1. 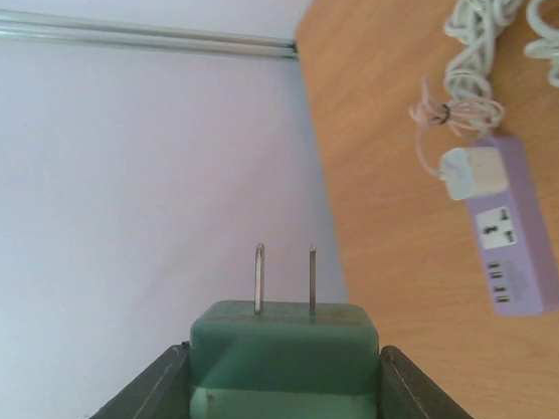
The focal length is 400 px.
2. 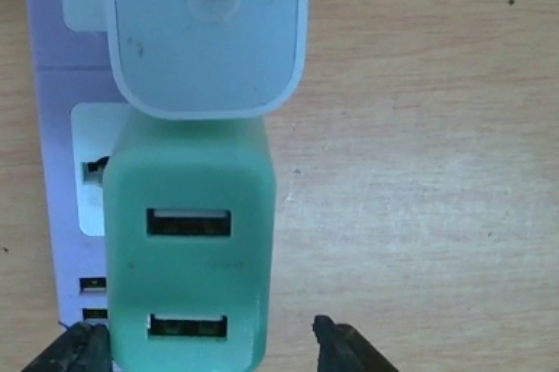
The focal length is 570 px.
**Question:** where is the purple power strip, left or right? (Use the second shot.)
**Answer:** left

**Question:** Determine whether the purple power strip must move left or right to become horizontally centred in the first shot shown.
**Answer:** left

